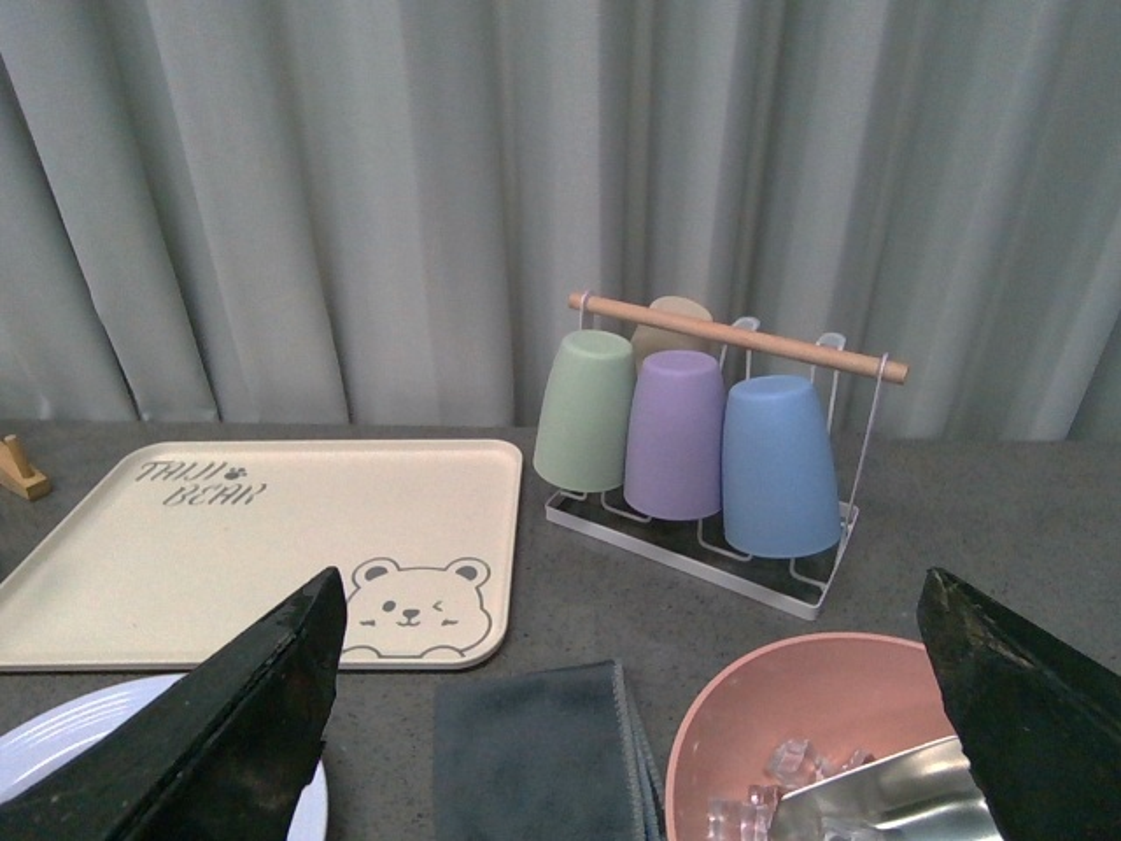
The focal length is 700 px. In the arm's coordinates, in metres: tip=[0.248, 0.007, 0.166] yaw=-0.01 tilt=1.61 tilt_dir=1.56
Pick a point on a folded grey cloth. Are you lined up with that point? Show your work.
Folded grey cloth: at (535, 756)
Spot straight below the gripper: below the picture
Error right in the picture ≈ -0.032 m
Error up in the picture ≈ 0.182 m
Picture right, in the arm's axes = (cos(yaw), sin(yaw)) = (cos(-0.01), sin(-0.01)) = (1.000, -0.010)
Picture up, in the arm's axes = (-sin(yaw), cos(yaw)) = (0.010, 1.000)
Move = error right * picture right + error up * picture up = -0.032 * (1.000, -0.010) + 0.182 * (0.010, 1.000) = (-0.030, 0.182) m
New position = tip + move = (0.248, 0.007) + (-0.030, 0.182) = (0.218, 0.189) m
Length of the move = sqrt((-0.030)^2 + 0.182^2) = 0.184 m
Lined up (within 0.02 m)? 0.184 >= 0.02, so no
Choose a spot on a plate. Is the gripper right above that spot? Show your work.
Plate: at (74, 733)
Spot straight below the gripper: below the picture
Error right in the picture ≈ -0.293 m
Error up in the picture ≈ 0.187 m
Picture right, in the arm's axes = (cos(yaw), sin(yaw)) = (cos(-0.01), sin(-0.01)) = (1.000, -0.010)
Picture up, in the arm's axes = (-sin(yaw), cos(yaw)) = (0.010, 1.000)
Move = error right * picture right + error up * picture up = -0.293 * (1.000, -0.010) + 0.187 * (0.010, 1.000) = (-0.291, 0.190) m
New position = tip + move = (0.248, 0.007) + (-0.291, 0.190) = (-0.043, 0.197) m
Length of the move = sqrt((-0.291)^2 + 0.190^2) = 0.348 m
Lined up (within 0.02 m)? 0.348 >= 0.02, so no
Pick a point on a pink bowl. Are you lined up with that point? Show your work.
Pink bowl: at (825, 738)
Spot straight below the gripper: below the picture
Error right in the picture ≈ 0.123 m
Error up in the picture ≈ 0.167 m
Picture right, in the arm's axes = (cos(yaw), sin(yaw)) = (cos(-0.01), sin(-0.01)) = (1.000, -0.010)
Picture up, in the arm's axes = (-sin(yaw), cos(yaw)) = (0.010, 1.000)
Move = error right * picture right + error up * picture up = 0.123 * (1.000, -0.010) + 0.167 * (0.010, 1.000) = (0.125, 0.166) m
New position = tip + move = (0.248, 0.007) + (0.125, 0.166) = (0.373, 0.173) m
Length of the move = sqrt(0.125^2 + 0.166^2) = 0.208 m
Lined up (within 0.02 m)? 0.208 >= 0.02, so no
